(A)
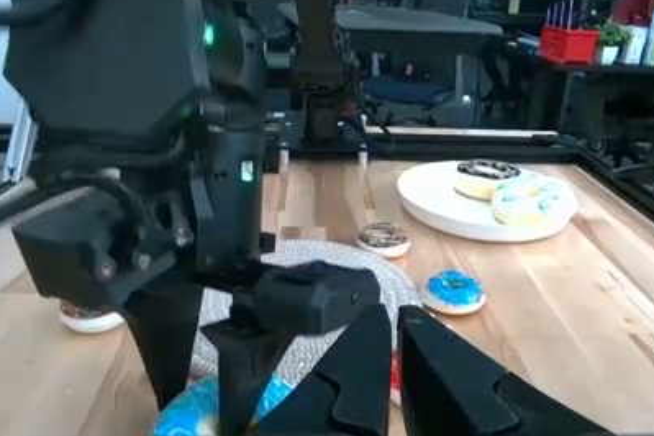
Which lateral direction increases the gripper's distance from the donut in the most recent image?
left

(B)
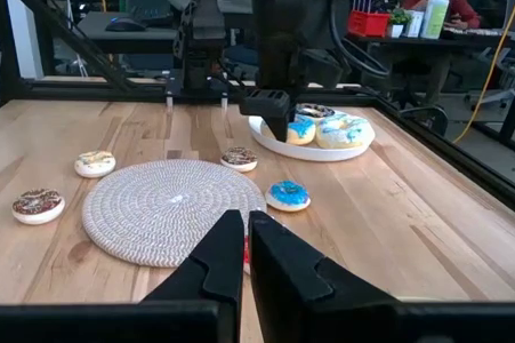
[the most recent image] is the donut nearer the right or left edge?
left

